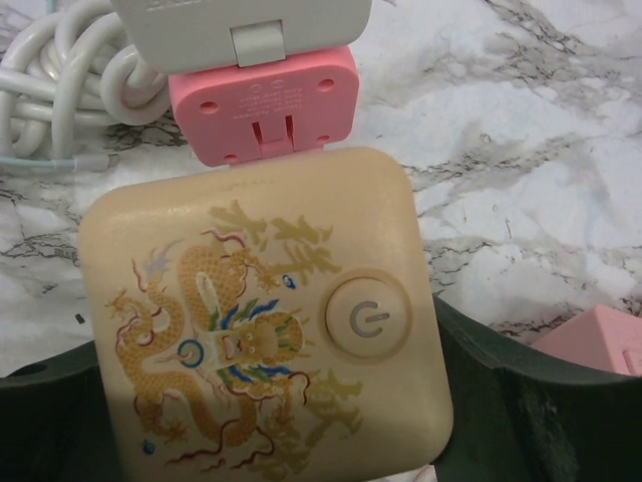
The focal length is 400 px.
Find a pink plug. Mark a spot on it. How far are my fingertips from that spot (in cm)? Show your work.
Where the fingertips would meet: pixel (307, 295), depth ≈ 14.9 cm
Pink plug: pixel (273, 109), depth ≈ 13.3 cm
Ahead = object depth − fingertip depth = 13.3 − 14.9 = -1.6 cm
Right of the fingertips ≈ -1.1 cm
Down from the fingertips ≈ -6.5 cm
Straight-line distance = √(ahead² + right² + down²) = √((-1.6)² + (-1.1)² + (-6.5)²) = 6.8 cm
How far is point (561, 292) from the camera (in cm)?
22.3
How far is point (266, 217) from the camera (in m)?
0.070
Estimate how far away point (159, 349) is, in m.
0.069
